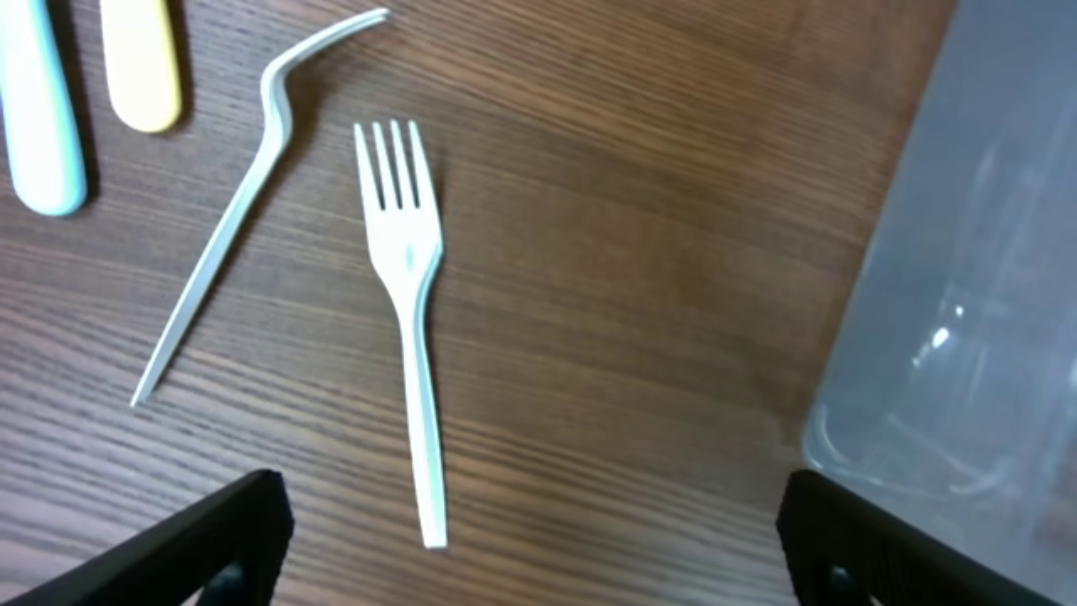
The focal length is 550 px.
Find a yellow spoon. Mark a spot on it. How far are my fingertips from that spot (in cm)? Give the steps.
Where the fingertips would meet: at (534, 498), depth ~ 9.5 cm
Yellow spoon: at (137, 26), depth ~ 17.8 cm
Ahead = object depth - fingertip depth = 17.8 - 9.5 = 8.3 cm
Right of the fingertips ~ -13.2 cm
Down from the fingertips ~ -12.6 cm
Distance = sqrt(ahead**2 + right**2 + down**2) = sqrt(8.3**2 + (-13.2)**2 + (-12.6)**2) = 20.0 cm
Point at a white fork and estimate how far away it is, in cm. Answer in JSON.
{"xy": [401, 217], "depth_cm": 20.0}
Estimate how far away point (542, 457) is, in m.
0.224
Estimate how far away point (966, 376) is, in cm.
24.0
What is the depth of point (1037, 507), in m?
0.255
